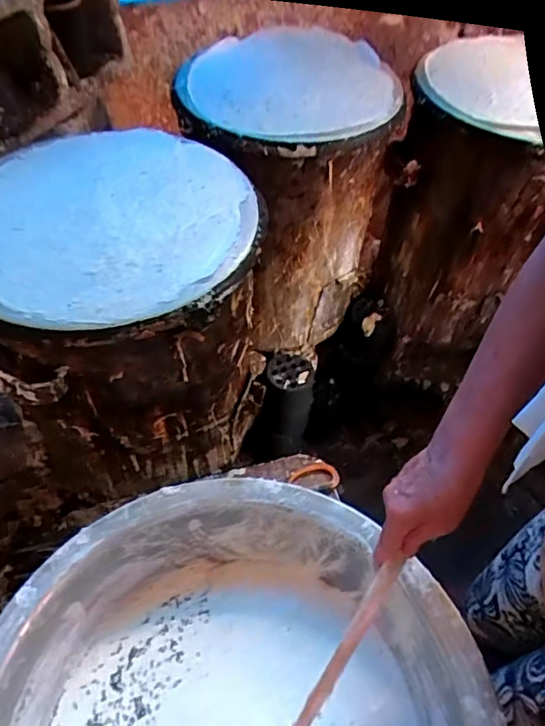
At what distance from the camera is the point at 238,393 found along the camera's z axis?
32.57 inches

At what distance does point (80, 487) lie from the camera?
2.940 ft

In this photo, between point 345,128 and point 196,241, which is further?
point 345,128

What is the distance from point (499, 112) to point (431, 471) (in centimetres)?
68.2

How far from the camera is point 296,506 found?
2.041ft

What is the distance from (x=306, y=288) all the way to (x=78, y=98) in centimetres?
53.5

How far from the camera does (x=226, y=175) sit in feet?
2.351

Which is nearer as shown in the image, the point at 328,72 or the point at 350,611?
the point at 350,611

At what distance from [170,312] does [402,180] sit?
0.626 m

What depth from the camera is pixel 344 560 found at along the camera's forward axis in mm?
639

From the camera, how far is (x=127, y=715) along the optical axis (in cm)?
59.8

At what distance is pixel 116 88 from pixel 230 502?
3.148 feet

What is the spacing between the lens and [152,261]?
0.587 m

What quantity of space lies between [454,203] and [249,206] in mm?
481

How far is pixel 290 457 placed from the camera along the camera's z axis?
85.1 cm

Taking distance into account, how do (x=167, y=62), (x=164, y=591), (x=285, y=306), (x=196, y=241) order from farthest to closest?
(x=167, y=62) > (x=285, y=306) > (x=164, y=591) > (x=196, y=241)

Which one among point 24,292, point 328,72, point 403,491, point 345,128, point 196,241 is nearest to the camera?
point 403,491

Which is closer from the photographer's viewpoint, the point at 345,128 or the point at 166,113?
the point at 345,128

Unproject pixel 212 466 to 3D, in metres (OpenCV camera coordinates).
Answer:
(-0.101, 0.175, 0.896)

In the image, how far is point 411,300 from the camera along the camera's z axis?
1.177 meters

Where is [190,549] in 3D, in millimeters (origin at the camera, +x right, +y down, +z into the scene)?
(-105, 240, 681)

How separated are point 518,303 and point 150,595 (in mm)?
556

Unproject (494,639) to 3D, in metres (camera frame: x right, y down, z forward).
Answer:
(0.346, 0.431, 0.828)
